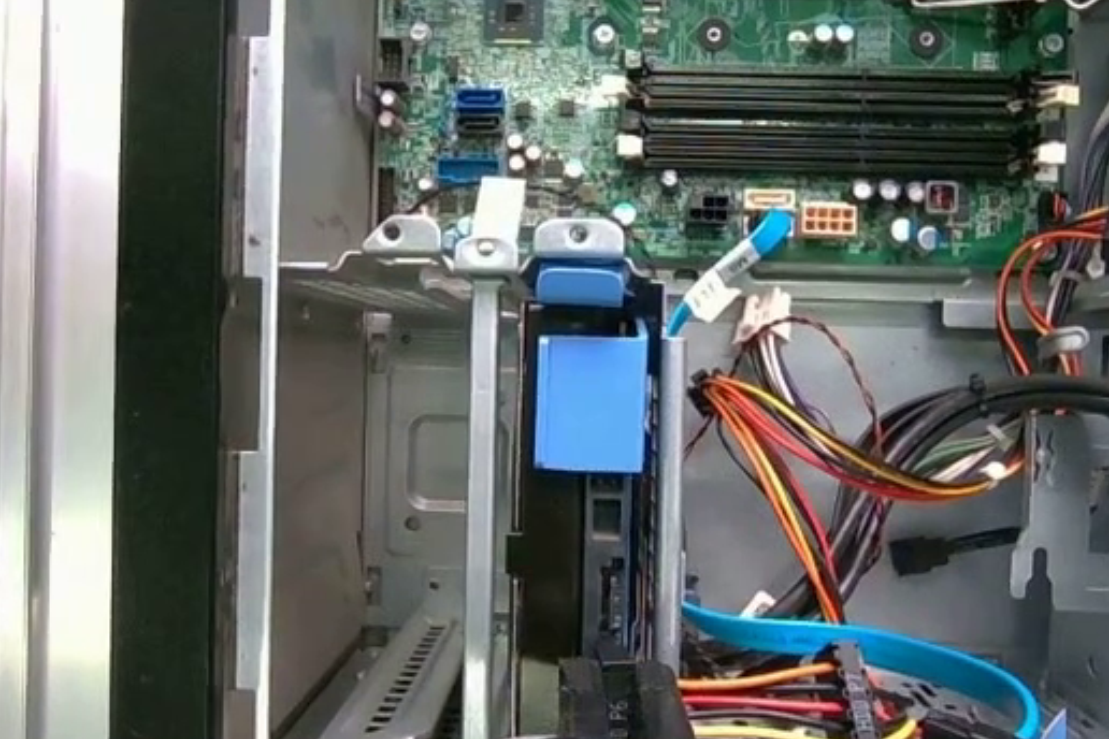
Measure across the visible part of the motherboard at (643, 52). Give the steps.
True span ≈ 24.3 cm
Opposite edges: (381, 50), (1069, 56)
Span in pixels = √((1069 - 381)² + (56 - 50)²) = 688 px
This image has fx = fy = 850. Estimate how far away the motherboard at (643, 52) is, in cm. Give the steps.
Distance from the camera = focal length × true span / span in pixels = 850 × 24.3 / 688 = 30.0 cm
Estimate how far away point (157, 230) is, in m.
0.150
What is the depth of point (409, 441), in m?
0.320
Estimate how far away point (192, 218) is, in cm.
15.0
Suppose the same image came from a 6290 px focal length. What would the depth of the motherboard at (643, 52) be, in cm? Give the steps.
Distance from the camera = focal length × true span / span in pixels = 6290 × 24.3 / 688 = 222.2 cm
